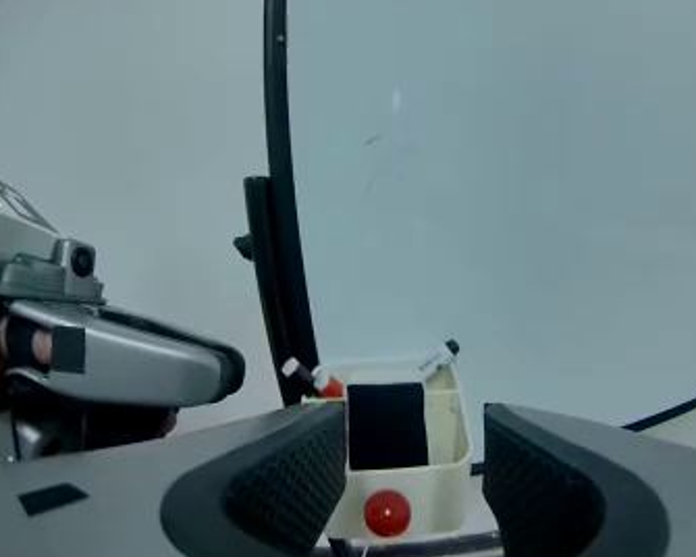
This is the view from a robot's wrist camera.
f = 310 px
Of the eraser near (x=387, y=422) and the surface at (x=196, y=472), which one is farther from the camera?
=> eraser near (x=387, y=422)
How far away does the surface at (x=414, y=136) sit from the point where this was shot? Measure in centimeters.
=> 23.0
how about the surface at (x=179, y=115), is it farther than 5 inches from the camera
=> Yep
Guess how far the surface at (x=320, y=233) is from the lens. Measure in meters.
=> 0.261
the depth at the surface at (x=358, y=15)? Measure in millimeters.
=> 212
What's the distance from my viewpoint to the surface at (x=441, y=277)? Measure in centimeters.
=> 25.5
